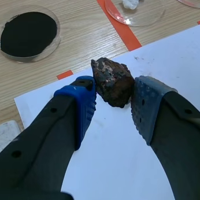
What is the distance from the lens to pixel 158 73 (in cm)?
28.5

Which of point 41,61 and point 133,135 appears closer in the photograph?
point 133,135

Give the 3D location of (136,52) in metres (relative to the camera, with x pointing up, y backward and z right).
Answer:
(0.063, -0.296, 0.048)

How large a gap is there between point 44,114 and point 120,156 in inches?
6.30

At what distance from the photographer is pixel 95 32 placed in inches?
12.03

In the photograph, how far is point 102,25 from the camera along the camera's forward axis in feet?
1.018

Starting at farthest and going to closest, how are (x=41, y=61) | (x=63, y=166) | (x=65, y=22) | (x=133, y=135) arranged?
(x=65, y=22)
(x=41, y=61)
(x=133, y=135)
(x=63, y=166)

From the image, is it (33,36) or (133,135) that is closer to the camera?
(133,135)

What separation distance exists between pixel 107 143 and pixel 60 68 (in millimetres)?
107

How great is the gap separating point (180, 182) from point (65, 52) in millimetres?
227

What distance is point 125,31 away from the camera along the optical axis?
309 mm

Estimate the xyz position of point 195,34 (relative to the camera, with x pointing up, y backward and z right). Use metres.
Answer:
(0.090, -0.313, 0.133)

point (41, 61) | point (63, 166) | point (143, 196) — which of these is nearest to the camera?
point (63, 166)

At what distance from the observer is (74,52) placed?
0.954 ft

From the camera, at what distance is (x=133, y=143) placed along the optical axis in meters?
0.249

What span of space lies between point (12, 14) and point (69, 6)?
0.081m

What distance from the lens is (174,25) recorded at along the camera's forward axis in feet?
1.044

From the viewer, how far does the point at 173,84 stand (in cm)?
28.1

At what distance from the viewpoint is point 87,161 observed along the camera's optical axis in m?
0.239

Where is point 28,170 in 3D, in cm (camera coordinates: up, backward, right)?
(-2.2, -7.0, -2.2)

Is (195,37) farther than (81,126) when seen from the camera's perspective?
Yes

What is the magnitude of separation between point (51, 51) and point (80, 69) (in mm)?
45

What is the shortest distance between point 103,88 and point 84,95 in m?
0.020
